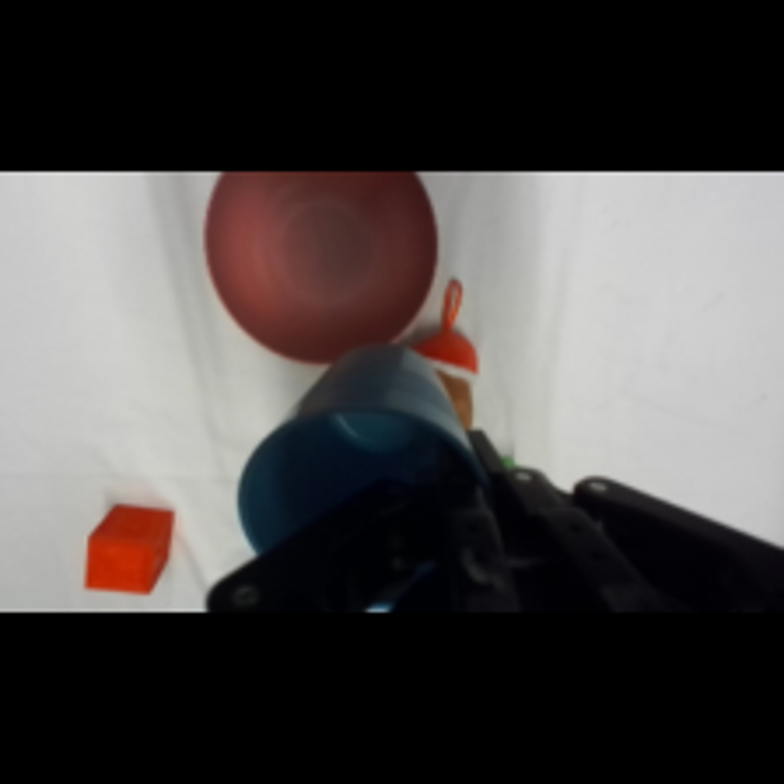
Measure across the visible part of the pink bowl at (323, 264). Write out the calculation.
True span: about 17.7 cm
Edge pixels: (208, 267), (432, 267)
Span in pixels = 432 - 208 = 224 px
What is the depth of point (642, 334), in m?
0.45
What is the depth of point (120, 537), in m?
0.38
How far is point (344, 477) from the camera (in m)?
0.18
